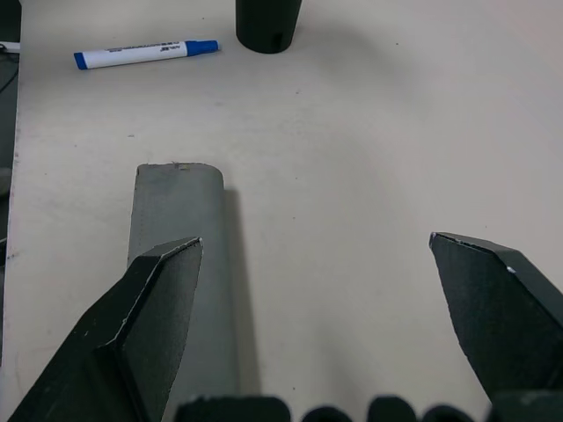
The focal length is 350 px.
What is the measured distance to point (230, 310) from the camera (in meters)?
0.177

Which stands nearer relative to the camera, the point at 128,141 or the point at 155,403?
the point at 155,403

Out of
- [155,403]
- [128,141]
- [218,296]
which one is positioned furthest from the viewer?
[128,141]

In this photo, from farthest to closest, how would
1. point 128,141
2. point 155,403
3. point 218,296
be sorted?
point 128,141 → point 218,296 → point 155,403

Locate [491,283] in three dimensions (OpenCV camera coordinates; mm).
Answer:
(47, 16, 76)

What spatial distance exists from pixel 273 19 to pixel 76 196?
0.724 ft

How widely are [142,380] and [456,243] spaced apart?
79 millimetres

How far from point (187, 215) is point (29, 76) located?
19.4cm

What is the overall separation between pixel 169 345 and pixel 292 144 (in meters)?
0.217

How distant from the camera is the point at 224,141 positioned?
0.264 meters

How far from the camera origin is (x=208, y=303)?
0.569ft

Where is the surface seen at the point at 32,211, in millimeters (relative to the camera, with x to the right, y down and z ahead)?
(-151, 0, 210)

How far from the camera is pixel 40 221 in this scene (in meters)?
0.208

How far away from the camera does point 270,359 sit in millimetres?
186

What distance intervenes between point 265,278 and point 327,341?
51 mm

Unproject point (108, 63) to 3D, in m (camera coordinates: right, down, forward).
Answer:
(-0.139, -0.122, 0.283)

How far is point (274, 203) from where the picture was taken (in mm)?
241

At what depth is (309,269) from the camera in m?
0.217

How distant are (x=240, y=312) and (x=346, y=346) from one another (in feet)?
0.205

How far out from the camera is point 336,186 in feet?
0.847

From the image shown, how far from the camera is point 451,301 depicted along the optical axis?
0.091m

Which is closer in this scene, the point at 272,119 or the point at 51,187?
the point at 51,187

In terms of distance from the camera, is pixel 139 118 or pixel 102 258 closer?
pixel 102 258
